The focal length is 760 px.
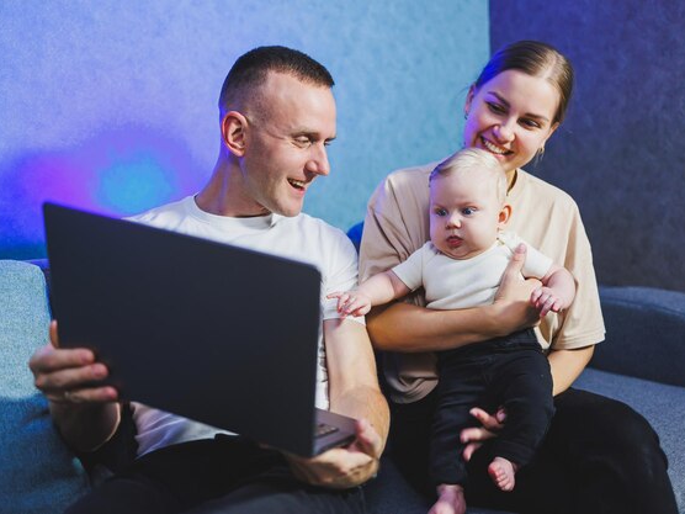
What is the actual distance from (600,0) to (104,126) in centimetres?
162

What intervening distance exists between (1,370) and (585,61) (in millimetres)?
2009

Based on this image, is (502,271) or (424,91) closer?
(502,271)

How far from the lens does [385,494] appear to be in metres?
1.54

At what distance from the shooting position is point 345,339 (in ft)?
4.98

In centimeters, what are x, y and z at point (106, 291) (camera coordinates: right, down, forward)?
(-34, 5, 108)

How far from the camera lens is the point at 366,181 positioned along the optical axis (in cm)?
240

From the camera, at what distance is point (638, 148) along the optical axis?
2.42 meters

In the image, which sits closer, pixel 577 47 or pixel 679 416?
pixel 679 416

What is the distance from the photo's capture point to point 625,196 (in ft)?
8.12

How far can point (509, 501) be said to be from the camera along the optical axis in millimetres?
1418

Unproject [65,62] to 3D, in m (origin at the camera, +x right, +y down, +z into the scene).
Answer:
(-0.64, -0.45, 1.75)

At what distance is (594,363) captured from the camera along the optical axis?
224cm

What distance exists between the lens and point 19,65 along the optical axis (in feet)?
5.55

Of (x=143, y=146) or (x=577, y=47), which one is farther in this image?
(x=577, y=47)

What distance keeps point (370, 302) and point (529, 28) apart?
1.54m

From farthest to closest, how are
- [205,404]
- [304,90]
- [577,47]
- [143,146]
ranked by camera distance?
[577,47] → [143,146] → [304,90] → [205,404]

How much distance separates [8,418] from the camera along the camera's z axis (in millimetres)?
1377

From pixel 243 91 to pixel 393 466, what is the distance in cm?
88

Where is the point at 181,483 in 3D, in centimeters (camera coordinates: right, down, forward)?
(-28, 39, 129)

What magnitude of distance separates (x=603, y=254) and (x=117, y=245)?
193 cm

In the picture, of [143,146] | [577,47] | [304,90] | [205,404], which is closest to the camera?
[205,404]

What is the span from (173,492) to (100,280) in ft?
1.37
